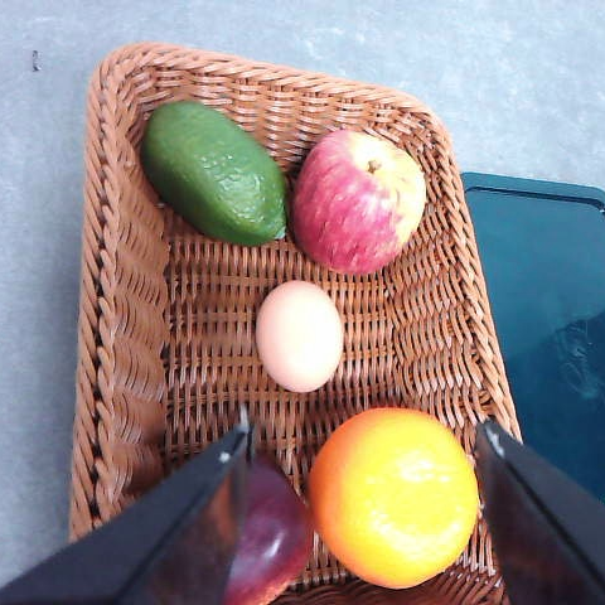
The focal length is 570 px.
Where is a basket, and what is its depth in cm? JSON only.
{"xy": [169, 366], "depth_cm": 28.7}
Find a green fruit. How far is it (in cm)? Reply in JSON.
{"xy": [208, 169], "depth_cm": 27.9}
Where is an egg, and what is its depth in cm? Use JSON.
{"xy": [298, 328], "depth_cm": 28.0}
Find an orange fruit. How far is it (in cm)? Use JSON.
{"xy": [393, 488], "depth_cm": 24.4}
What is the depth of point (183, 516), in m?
0.087
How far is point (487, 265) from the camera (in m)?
0.403
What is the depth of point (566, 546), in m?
0.081
